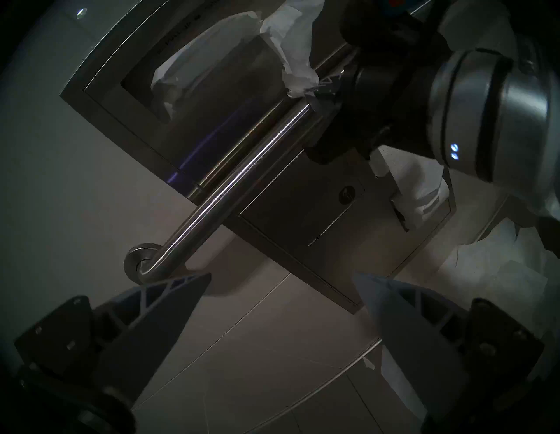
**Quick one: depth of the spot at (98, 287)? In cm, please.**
about 31.5 cm

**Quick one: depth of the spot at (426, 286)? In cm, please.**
about 68.5 cm

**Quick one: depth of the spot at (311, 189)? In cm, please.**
about 36.7 cm

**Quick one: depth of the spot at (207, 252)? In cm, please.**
about 35.9 cm

